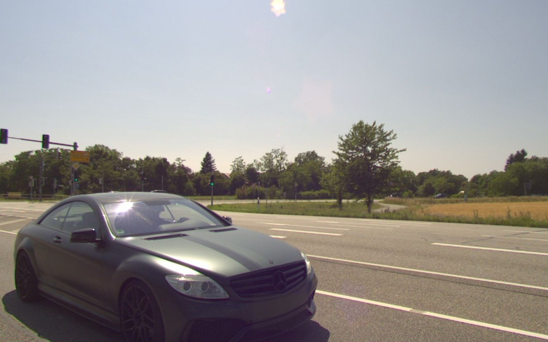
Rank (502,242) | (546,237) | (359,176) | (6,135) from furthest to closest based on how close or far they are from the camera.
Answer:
(6,135)
(359,176)
(546,237)
(502,242)

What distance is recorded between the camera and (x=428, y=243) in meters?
9.82

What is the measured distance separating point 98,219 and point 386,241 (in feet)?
22.5

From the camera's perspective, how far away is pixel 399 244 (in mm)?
9803

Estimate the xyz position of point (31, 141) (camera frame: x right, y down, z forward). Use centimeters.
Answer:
(-2413, -284, 4199)

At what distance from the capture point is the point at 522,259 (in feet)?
24.7

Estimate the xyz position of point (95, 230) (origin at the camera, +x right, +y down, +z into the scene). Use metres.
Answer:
(-2.68, 0.87, 6.28)

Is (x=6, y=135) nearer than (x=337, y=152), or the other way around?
(x=337, y=152)

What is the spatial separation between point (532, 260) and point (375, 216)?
16246mm

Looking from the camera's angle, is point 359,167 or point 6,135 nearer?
point 359,167

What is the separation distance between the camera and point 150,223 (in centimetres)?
548

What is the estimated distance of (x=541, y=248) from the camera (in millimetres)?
8894

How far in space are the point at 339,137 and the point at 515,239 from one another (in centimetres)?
2262

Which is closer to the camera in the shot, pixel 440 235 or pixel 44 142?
pixel 440 235

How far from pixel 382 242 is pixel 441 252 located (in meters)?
1.96

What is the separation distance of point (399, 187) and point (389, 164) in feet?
8.69

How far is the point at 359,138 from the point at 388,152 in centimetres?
252

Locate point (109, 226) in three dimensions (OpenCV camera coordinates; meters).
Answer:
(-2.55, 0.85, 6.47)

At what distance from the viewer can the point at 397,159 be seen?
111ft

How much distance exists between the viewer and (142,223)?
5.62m

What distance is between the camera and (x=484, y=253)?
27.3 ft

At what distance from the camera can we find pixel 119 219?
21.6ft

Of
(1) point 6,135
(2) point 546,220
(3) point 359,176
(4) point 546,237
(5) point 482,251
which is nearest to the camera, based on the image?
(5) point 482,251
